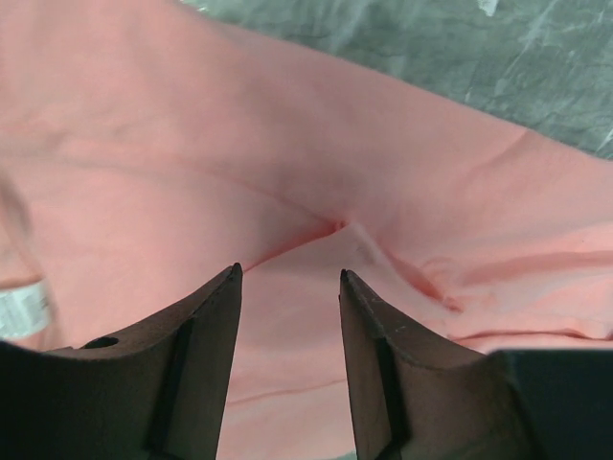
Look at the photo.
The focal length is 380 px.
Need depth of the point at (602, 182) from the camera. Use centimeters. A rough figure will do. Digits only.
20

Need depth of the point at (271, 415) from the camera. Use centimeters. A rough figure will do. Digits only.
23

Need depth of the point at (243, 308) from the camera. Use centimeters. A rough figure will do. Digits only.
19

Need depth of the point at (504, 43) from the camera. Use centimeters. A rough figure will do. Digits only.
17

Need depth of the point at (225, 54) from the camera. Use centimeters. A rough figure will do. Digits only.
15

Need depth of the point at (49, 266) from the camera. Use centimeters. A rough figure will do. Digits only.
17

